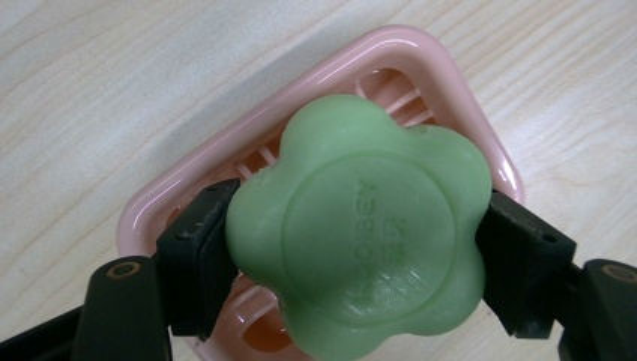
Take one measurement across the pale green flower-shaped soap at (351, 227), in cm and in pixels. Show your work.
Real size ≈ 5.8 cm
Endpoints: (227, 218), (473, 237)
Size in pixels = √((473 − 227)² + (237 − 218)²) = 247 px
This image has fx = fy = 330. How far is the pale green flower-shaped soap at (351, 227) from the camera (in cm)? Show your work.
Depth = focal length × real size ÷ size in pixels = 330 × 5.8 ÷ 247 = 7.7 cm
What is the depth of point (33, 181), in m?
0.13
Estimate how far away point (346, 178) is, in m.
0.07
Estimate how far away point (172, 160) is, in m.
0.13
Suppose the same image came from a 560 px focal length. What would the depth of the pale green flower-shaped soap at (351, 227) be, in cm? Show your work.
Depth = focal length × real size ÷ size in pixels = 560 × 5.8 ÷ 247 = 13.1 cm
